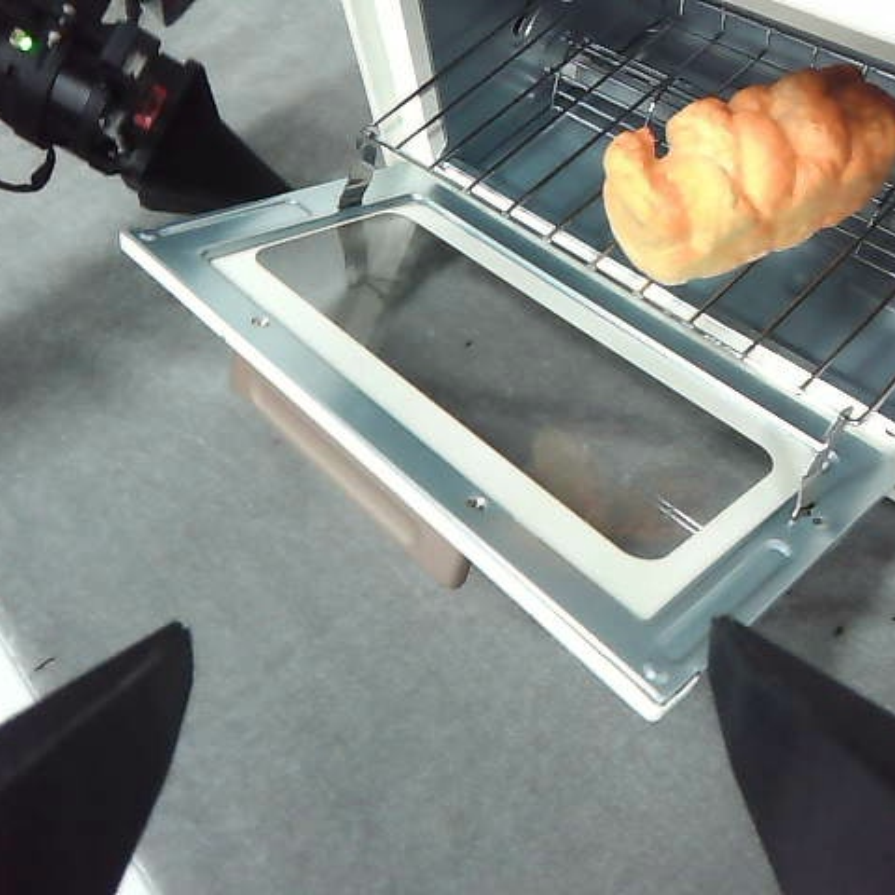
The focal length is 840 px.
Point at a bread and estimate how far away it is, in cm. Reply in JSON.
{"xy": [761, 170], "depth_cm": 29.1}
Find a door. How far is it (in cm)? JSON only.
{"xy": [454, 429], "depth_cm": 28.9}
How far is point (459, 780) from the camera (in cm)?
32.0
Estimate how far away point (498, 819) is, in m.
0.311
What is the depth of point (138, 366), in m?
0.457
